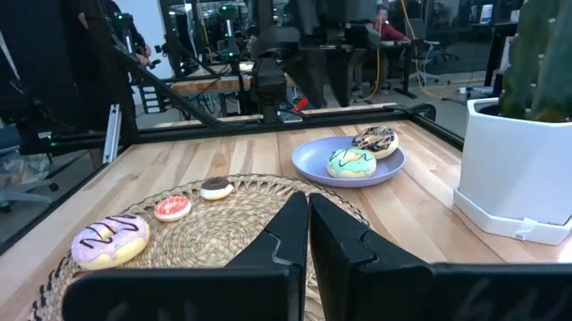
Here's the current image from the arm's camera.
Prompt: Measure the sideways offset of the donut at [110, 242] from the jaws. [centimeters] Positive means left.
Response: +20.8

Prompt: How far away does the donut at [110, 242] sit from the point where this was shot (centimeters)?
Response: 32.4

Prompt: In the image seen by the wrist camera, must the arm shift upward or downward to aim at the donut at [110, 242]?
Response: down

